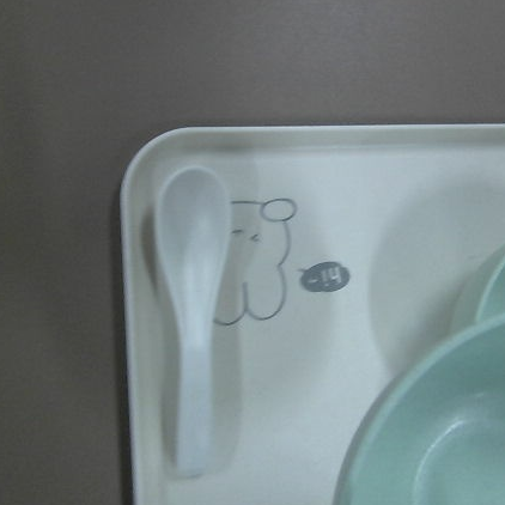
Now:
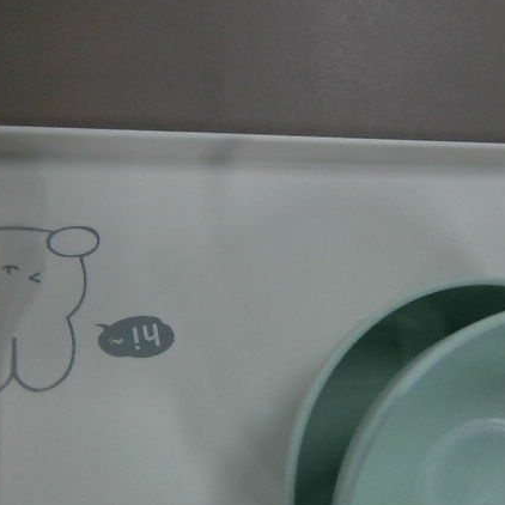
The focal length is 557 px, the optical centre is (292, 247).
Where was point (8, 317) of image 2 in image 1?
[239, 267]
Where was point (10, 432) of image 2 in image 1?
[247, 349]
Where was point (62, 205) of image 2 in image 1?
[268, 183]
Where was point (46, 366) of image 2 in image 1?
[267, 301]
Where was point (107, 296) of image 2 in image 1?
[304, 249]
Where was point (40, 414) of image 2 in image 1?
[265, 335]
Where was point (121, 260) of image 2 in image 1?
[311, 222]
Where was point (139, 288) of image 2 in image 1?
[325, 243]
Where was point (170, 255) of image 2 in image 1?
[345, 217]
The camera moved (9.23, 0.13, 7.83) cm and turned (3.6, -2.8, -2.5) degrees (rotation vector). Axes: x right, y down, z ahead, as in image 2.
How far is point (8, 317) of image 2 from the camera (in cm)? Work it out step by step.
Match in image 1: (239, 267)
Lens distortion: small
Corrected for the turn = (239, 267) rotated by (-3.6, 2.8, 2.5) degrees = (265, 300)
Shift in x = 265 - 8 = 257 px
Pixels from centre = 265 - 292 = -27 px
Depth = (focal length · move right - pixels from centre · move ahead) / shift = (557 · 9.23 - (-27) · 7.83) / 257 = (5141.11 - (-211.41)) / 257 = 5352.52 / 257 = 20.8 cm
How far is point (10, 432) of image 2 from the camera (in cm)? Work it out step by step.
Match in image 1: (247, 349)
Lens distortion: small
Corrected for the turn = (247, 349) rotated by (-3.6, 2.8, 2.5) degrees = (269, 384)
Shift in x = 269 - 10 = 259 px
Pixels from centre = 269 - 292 = -23 px
Depth = (focal length · move right - pixels from centre · move ahead) / shift = (557 · 9.23 - (-23) · 7.83) / 259 = (5141.11 - (-180.09)) / 259 = 5321.2 / 259 = 20.5 cm
